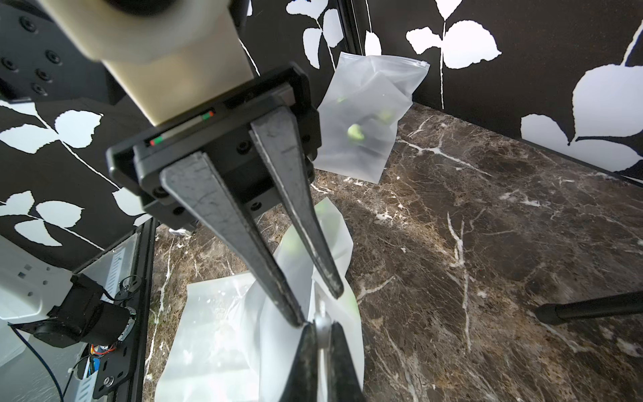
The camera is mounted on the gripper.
Comparing the spot at pixel (469, 171) with the spot at pixel (559, 197), the object at greater depth is the spot at pixel (469, 171).
The additional distance from the camera to the spot at pixel (395, 63), beyond the spot at pixel (479, 138), is 11.4 cm.
The distance from the camera to the spot at pixel (478, 285) is 26.8 cm.
The distance from the camera to the spot at pixel (290, 20) is 54.6 cm.
As the crow flies, the spot at pixel (479, 138) to the spot at pixel (290, 20) is 49.1 cm.
